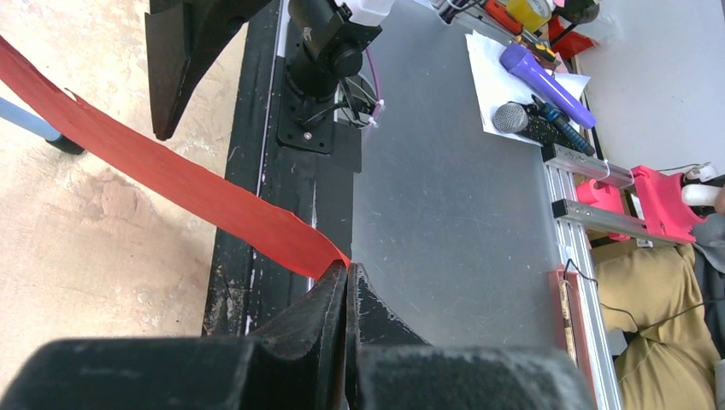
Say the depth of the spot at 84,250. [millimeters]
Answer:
Somewhere near 316 millimeters.
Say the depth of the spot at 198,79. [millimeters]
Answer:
Somewhere near 161 millimeters.
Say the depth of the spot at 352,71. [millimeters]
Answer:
Somewhere near 406 millimeters.
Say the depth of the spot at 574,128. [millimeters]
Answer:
Somewhere near 733 millimeters.
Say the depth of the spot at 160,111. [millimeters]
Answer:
Somewhere near 175 millimeters.
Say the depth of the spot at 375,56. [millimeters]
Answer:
Somewhere near 561 millimeters.
